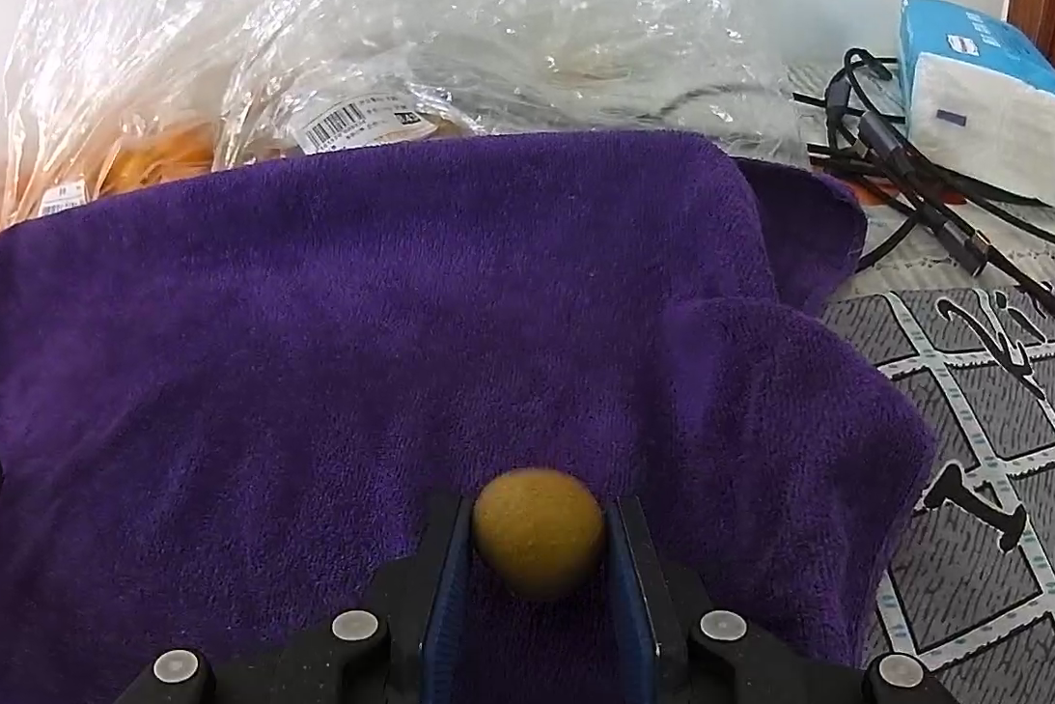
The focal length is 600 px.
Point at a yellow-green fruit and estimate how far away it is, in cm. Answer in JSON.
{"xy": [539, 530], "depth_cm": 10.8}
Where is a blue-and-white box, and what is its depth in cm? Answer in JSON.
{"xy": [989, 112], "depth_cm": 18.9}
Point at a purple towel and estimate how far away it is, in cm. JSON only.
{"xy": [223, 386], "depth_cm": 16.8}
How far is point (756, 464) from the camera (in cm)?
11.0
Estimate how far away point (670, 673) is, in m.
0.071
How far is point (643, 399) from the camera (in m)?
0.151
